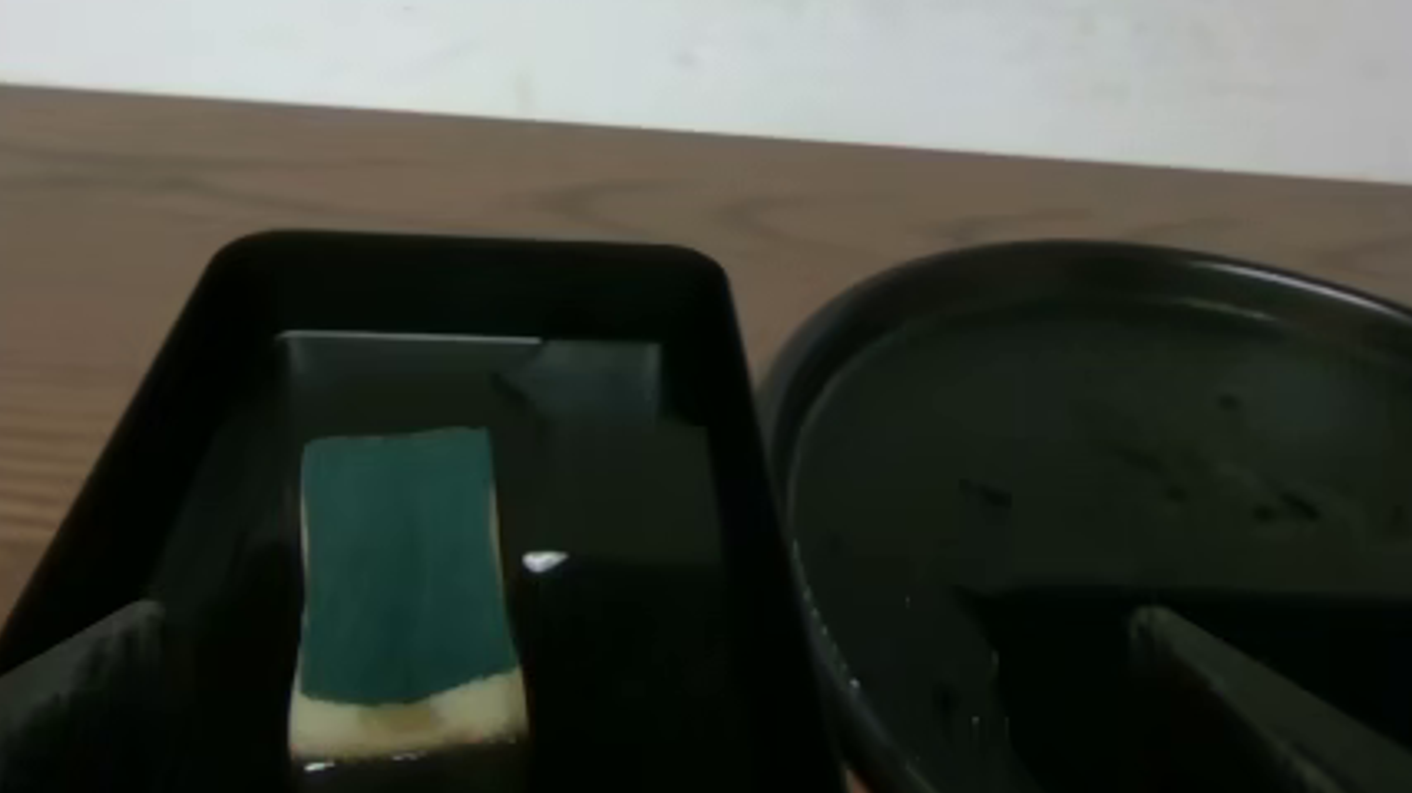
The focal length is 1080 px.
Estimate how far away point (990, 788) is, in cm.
27.1
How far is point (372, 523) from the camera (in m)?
0.286
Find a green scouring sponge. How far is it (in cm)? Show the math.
Pixel: (411, 679)
Endpoints: (304, 601), (499, 586)
Size in pixels = sqrt((499 - 304)^2 + (601 - 586)^2) = 196 px
Real size: about 4.8 cm
Distance from the camera = focal length * real size / size in pixels = 1080 * 4.8 / 196 = 26.4 cm
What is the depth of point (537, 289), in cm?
41.4
